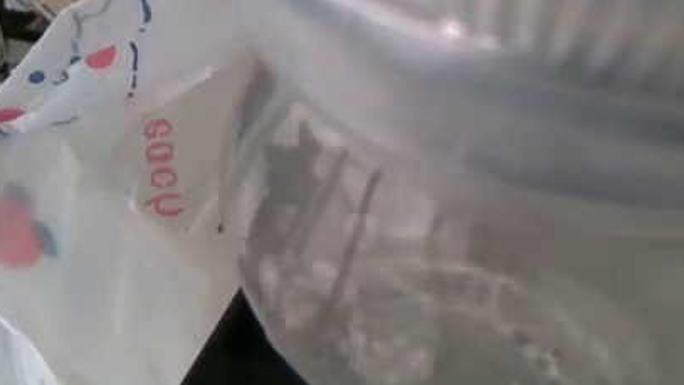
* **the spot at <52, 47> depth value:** 19.3 cm.
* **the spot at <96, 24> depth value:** 19.0 cm.
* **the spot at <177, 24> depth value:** 19.7 cm.
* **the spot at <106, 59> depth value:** 19.9 cm.
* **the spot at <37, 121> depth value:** 20.7 cm.
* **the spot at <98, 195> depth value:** 22.0 cm.
